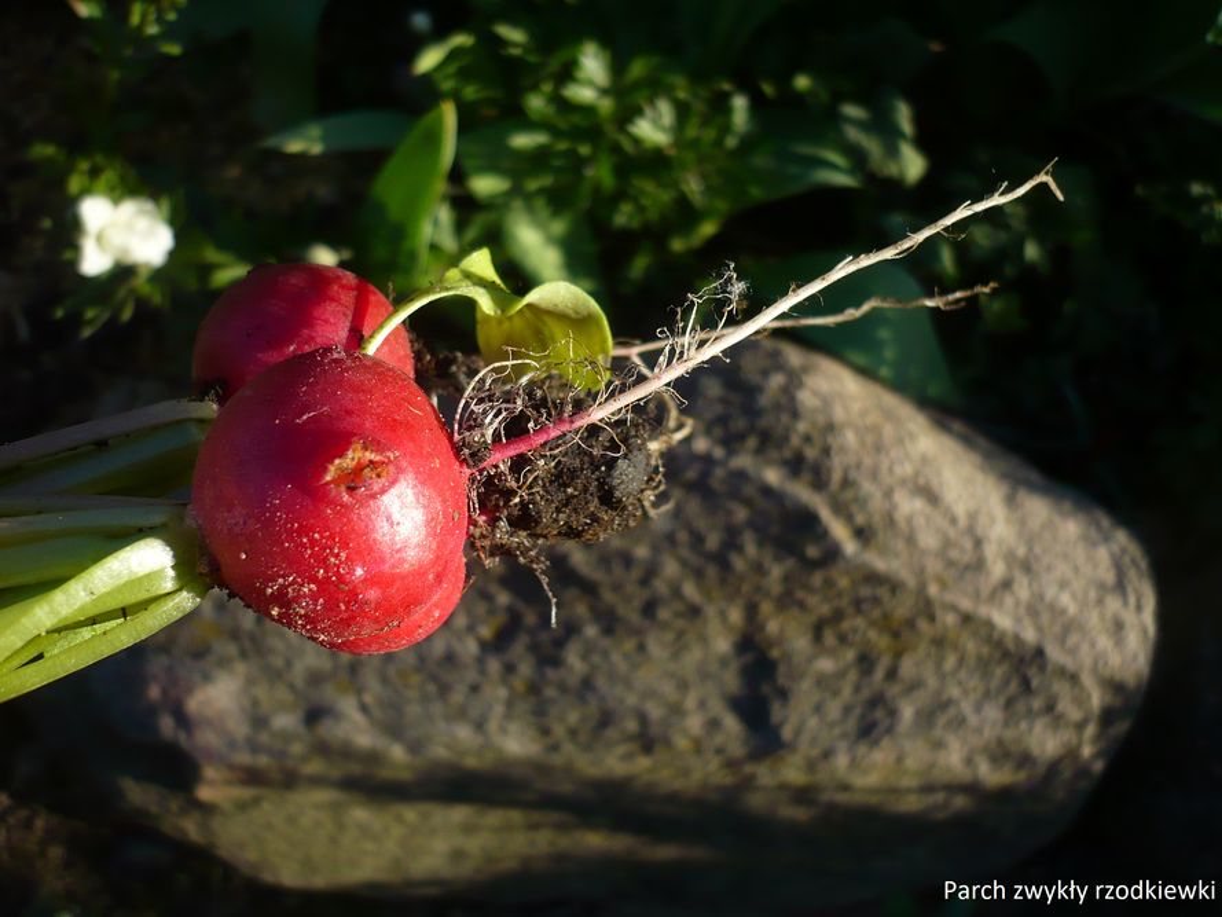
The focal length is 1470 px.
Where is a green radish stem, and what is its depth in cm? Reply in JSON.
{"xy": [407, 312], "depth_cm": 17.9}
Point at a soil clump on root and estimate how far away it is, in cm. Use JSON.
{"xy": [568, 477], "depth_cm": 18.9}
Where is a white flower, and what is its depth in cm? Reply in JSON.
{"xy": [121, 234], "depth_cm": 22.3}
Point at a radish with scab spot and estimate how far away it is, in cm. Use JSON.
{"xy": [336, 502], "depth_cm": 16.4}
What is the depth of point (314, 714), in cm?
24.2
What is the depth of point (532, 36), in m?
0.23
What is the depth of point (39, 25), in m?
0.27
